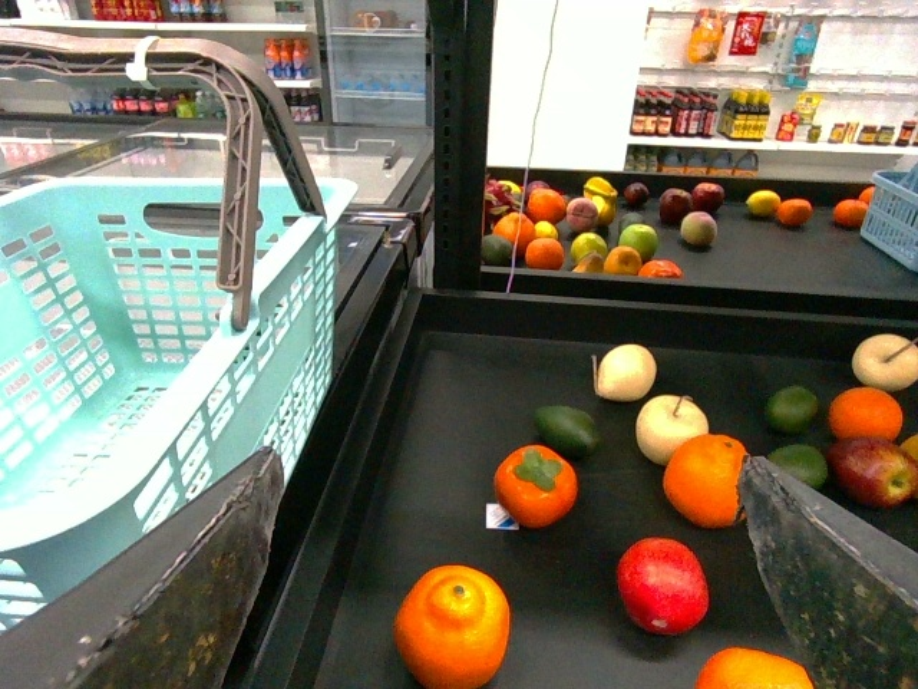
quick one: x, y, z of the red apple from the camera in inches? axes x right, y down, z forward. [6.8, 7.9, 19.1]
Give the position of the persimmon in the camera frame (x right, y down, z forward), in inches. [3.1, 5.4, 23.0]
